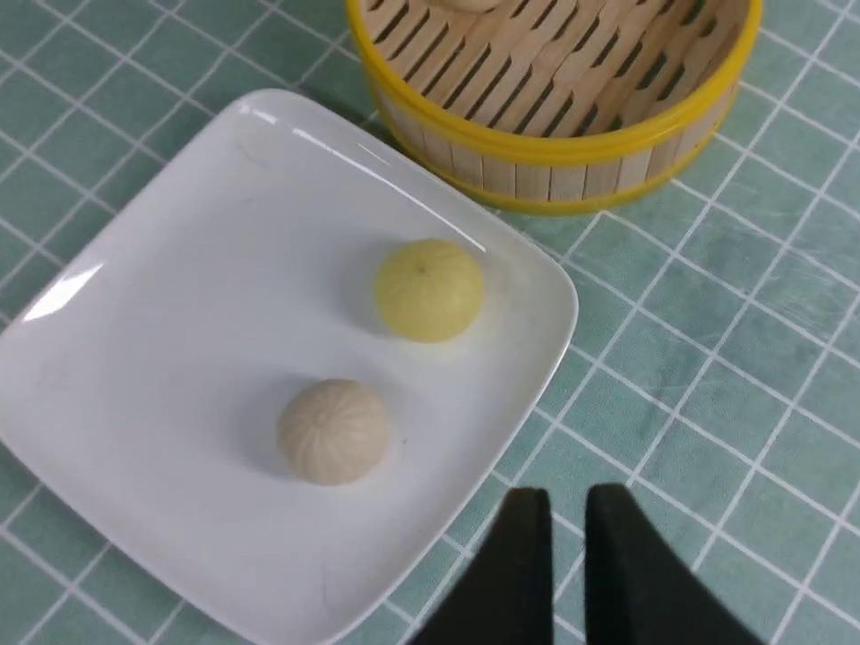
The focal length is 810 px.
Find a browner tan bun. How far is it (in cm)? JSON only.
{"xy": [333, 431], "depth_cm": 37.7}
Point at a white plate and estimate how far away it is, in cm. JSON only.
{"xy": [164, 313], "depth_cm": 44.7}
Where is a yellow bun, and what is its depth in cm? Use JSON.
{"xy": [427, 288], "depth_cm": 40.0}
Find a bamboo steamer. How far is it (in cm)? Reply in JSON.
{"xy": [550, 149], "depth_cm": 40.8}
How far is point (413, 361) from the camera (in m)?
0.43
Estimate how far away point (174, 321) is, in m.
0.45
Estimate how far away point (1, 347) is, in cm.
42.6
